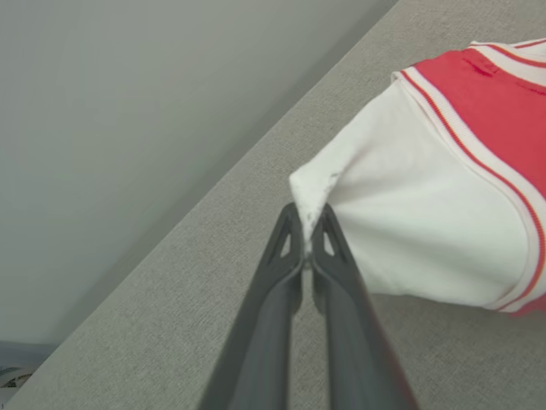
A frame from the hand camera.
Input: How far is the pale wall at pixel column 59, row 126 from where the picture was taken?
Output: The depth is 0.406 m.
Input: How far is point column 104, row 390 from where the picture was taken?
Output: The depth is 0.285 m.
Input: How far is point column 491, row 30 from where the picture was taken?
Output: The depth is 0.316 m.
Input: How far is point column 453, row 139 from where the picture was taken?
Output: The depth is 0.150 m.
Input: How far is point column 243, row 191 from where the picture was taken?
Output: The depth is 0.332 m.
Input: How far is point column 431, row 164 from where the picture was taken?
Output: The depth is 0.140 m.
